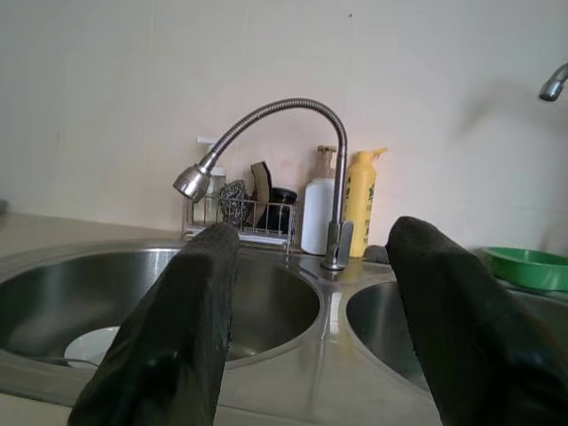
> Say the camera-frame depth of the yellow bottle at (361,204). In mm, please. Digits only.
615
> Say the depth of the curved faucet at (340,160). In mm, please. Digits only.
546
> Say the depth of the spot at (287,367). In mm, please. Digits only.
277
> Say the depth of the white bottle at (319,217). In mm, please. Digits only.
616
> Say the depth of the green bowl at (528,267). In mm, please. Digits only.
524
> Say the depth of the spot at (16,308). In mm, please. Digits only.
423
